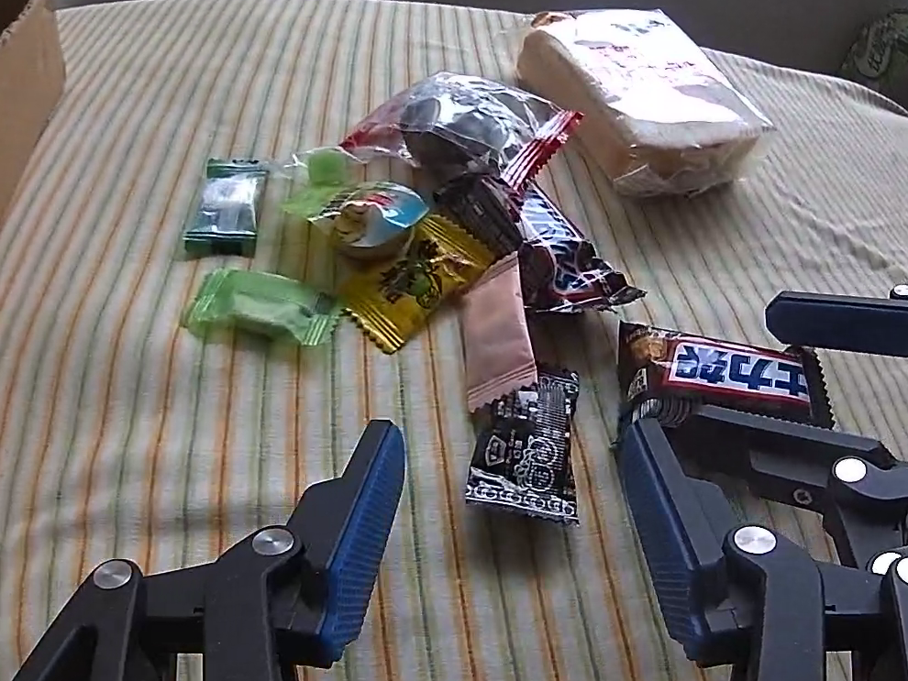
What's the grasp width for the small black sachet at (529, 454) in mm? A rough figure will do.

24

